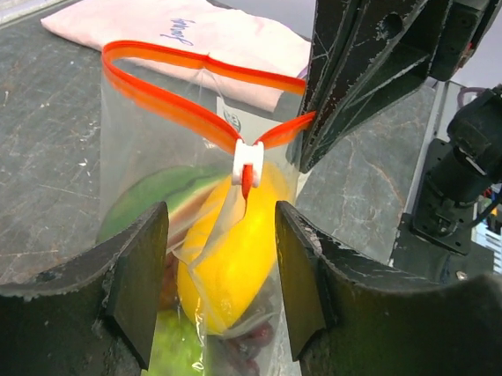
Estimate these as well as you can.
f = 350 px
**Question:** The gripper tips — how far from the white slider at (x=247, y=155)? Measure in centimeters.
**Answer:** 4.4

